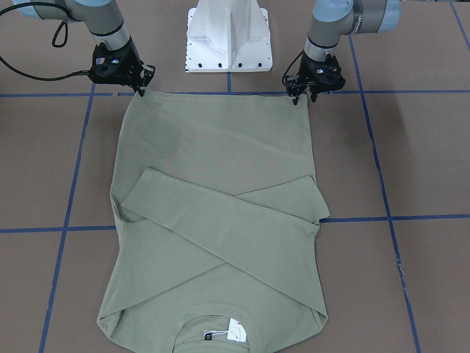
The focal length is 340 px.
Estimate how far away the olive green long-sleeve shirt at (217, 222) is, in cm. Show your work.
Real size ≈ 51.0 cm
Endpoints: (112, 222), (322, 222)
Apparent size = 322 - 112 = 210 px
Depth = focal length × real size / apparent size = 340 × 51.0 / 210 = 82.6 cm
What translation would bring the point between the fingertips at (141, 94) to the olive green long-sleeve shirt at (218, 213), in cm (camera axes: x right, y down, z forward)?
21.8, 31.4, -7.8
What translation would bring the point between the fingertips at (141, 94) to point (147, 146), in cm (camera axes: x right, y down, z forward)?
1.7, 14.1, -0.3
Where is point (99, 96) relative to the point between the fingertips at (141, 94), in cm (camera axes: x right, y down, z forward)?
-13.8, -0.9, 5.4
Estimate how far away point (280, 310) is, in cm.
75.4
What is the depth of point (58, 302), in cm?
74.7
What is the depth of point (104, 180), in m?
0.873
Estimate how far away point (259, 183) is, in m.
0.883
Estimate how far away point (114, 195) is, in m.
0.845
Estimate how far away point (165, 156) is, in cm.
90.4
